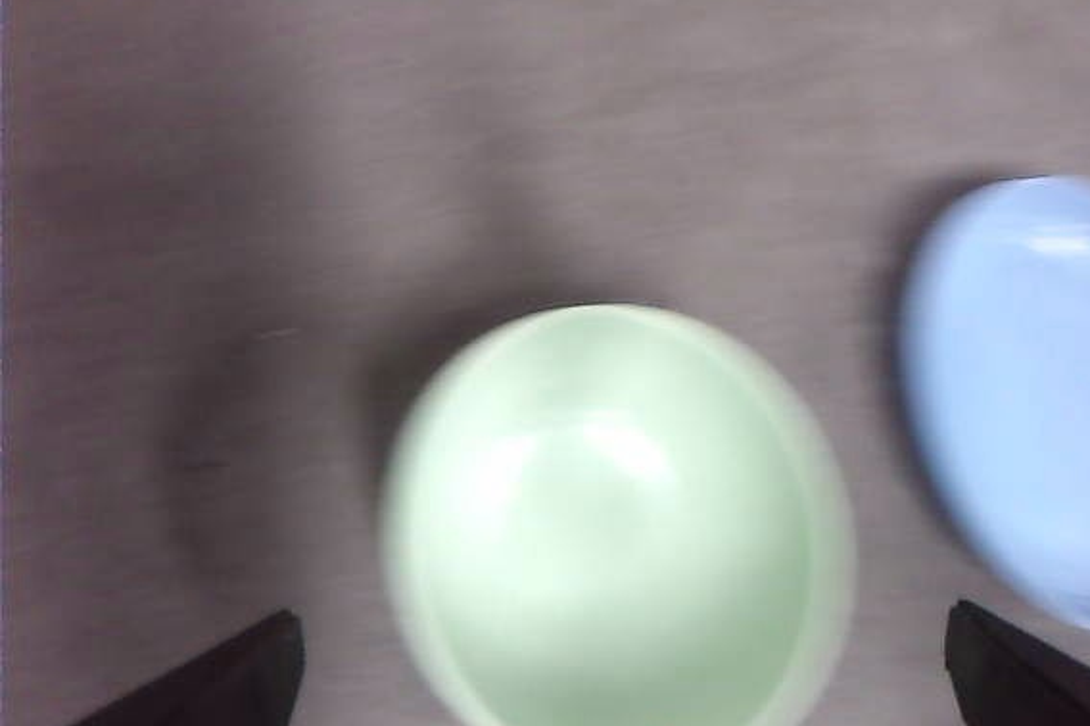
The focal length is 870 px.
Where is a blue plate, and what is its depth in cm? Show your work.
Location: (1064, 333)
Opposite edges: (1064, 177), (1064, 619)
Span in pixels = 619 − 177 = 442 px
True span ≈ 19.7 cm
Depth = focal length × true span ÷ span in pixels = 870 × 19.7 ÷ 442 = 38.8 cm
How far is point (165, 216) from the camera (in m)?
0.269
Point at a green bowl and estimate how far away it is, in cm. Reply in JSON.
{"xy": [620, 531], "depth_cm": 31.0}
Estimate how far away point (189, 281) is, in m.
0.268
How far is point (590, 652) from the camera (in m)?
0.283
